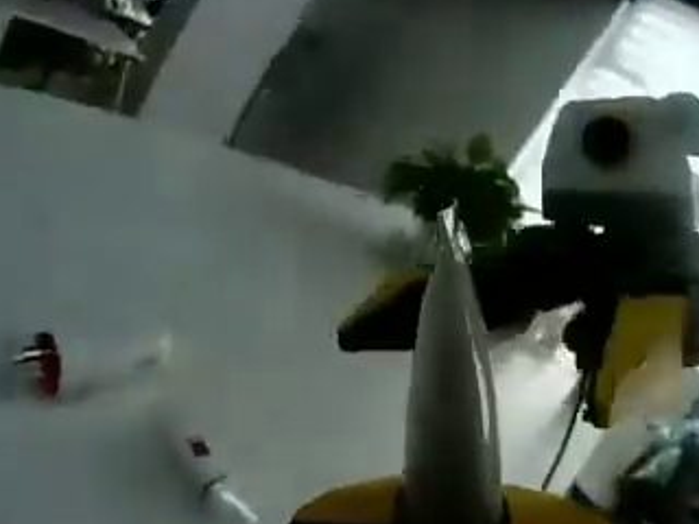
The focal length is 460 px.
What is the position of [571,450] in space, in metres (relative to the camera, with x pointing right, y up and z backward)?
(0.349, -0.312, -0.646)

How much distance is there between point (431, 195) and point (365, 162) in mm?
1872

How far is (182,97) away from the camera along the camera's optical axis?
254.0 centimetres

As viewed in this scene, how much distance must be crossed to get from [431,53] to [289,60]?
1234mm

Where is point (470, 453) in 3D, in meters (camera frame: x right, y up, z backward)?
(0.025, -0.042, -0.092)

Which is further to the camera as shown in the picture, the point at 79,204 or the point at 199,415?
the point at 79,204

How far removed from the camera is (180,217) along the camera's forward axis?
0.715 m

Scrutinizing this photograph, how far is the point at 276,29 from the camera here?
2.622 meters

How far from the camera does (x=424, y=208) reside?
44.00 inches

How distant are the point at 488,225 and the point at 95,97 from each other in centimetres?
318.3

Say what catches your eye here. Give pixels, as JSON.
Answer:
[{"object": "white tube", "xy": [451, 405]}]

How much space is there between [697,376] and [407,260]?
1.619 m

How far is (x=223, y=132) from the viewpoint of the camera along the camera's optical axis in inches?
113.05

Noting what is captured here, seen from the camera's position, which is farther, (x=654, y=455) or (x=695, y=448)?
(x=654, y=455)

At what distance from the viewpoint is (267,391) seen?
46.0cm

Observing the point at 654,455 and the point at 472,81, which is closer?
the point at 654,455

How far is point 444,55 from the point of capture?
2684 millimetres

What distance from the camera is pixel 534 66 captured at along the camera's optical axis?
7.749ft
